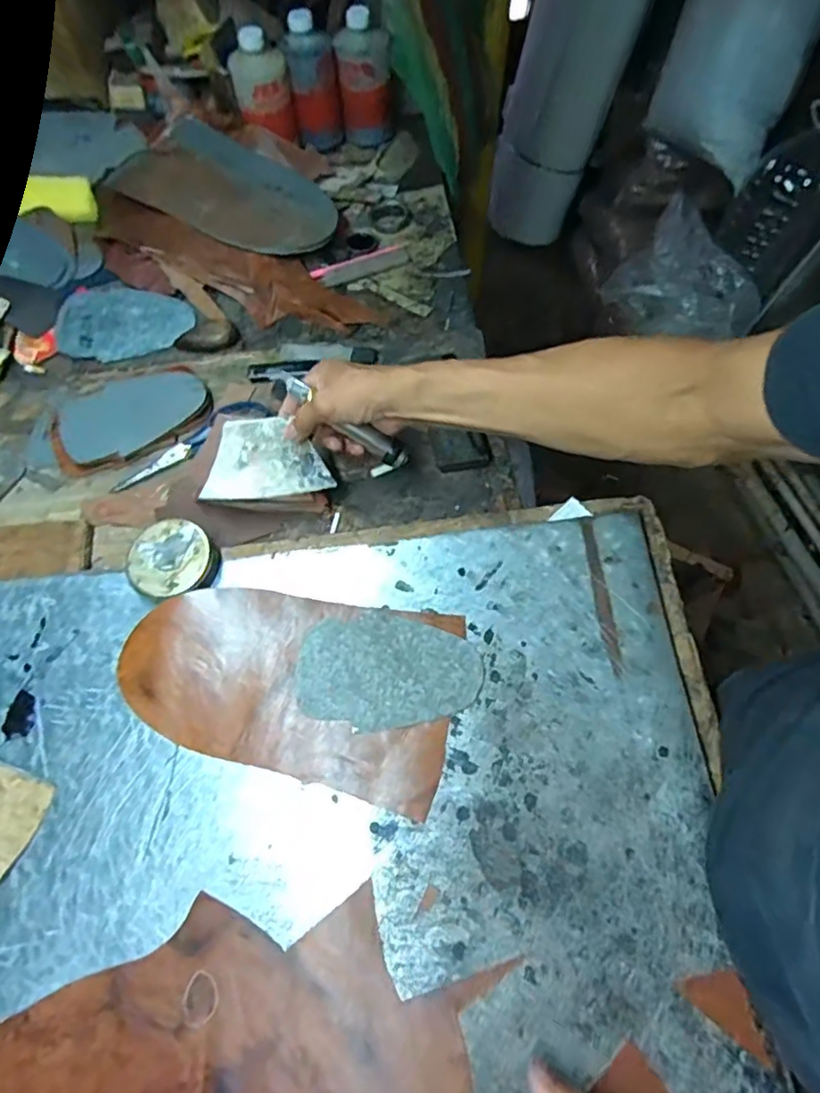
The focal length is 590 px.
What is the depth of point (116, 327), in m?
0.736
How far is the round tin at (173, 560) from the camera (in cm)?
54.4
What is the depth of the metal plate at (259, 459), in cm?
56.1
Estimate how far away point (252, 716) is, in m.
0.487
